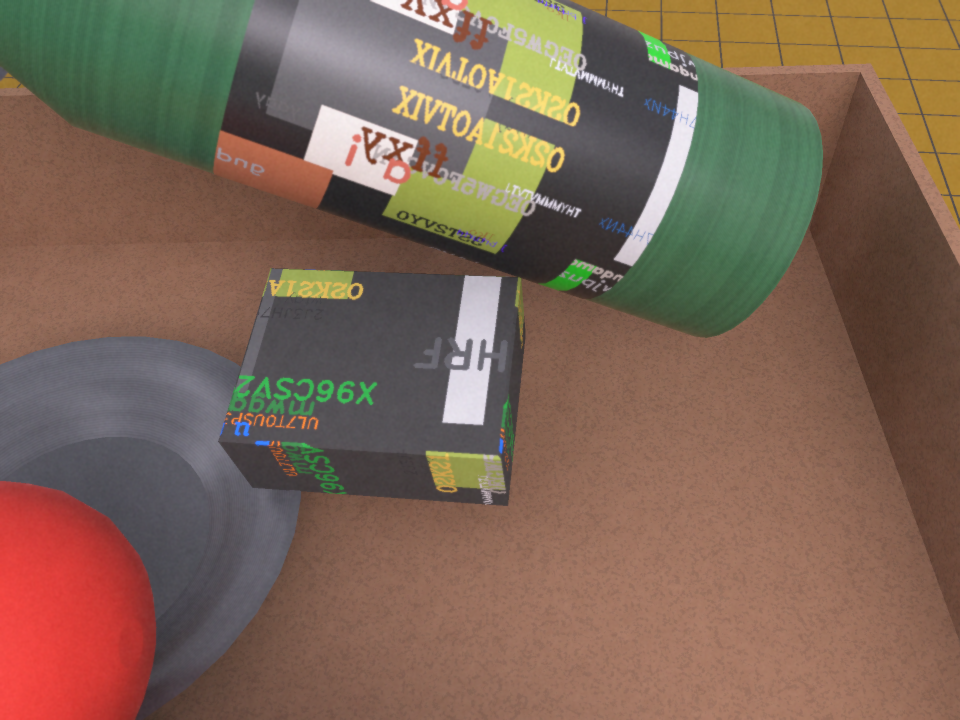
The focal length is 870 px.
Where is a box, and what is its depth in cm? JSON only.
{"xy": [381, 386], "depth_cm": 24.4}
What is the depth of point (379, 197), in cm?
22.1
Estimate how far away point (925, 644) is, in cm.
24.6
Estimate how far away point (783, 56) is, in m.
0.45
